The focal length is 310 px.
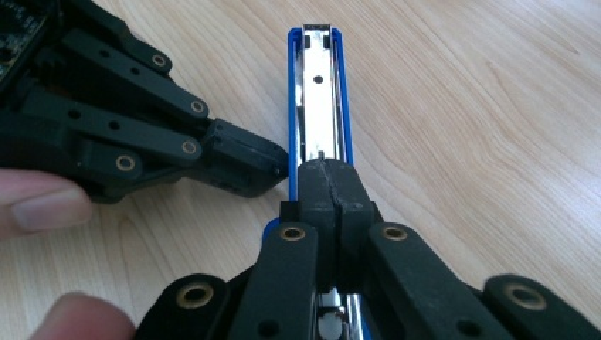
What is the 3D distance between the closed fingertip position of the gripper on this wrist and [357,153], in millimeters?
56

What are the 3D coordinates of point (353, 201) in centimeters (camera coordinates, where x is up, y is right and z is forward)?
(-0.8, 1.4, 7.9)

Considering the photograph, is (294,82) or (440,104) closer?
(294,82)

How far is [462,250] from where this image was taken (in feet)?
0.459

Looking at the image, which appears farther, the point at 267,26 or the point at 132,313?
the point at 267,26

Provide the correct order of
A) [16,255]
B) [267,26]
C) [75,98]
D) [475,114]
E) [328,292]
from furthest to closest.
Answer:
[267,26] > [475,114] > [16,255] > [75,98] > [328,292]

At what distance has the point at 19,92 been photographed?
85 millimetres

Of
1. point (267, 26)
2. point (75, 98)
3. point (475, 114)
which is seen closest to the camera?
point (75, 98)

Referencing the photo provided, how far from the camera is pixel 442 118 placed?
0.561ft

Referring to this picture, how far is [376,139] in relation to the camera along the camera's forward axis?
6.49 inches

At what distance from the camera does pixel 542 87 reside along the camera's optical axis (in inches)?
7.14

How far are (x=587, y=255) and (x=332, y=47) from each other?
148mm

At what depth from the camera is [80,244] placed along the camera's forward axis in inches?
5.50

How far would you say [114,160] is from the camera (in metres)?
0.090

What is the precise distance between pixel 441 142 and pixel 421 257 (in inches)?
4.66

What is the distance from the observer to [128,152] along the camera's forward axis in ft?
0.305

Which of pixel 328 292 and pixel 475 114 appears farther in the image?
pixel 475 114

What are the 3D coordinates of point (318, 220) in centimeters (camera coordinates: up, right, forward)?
(-1.3, 0.5, 7.9)

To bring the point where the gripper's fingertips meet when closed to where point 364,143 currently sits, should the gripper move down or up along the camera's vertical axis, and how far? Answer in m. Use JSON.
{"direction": "up", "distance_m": 0.023}

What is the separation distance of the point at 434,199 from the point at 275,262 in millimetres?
114

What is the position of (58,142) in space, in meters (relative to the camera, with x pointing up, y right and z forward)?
(0.007, -0.062, 0.079)

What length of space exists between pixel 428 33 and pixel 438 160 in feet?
0.310

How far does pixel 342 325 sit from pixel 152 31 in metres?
0.204

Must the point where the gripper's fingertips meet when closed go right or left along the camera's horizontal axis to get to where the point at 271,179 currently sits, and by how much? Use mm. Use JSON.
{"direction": "left", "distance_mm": 20}

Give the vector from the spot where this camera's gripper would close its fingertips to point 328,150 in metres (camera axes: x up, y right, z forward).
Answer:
(0.015, 0.001, -0.004)

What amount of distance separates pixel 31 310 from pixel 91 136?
3.72 inches

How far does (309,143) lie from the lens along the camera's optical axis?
10.8 centimetres
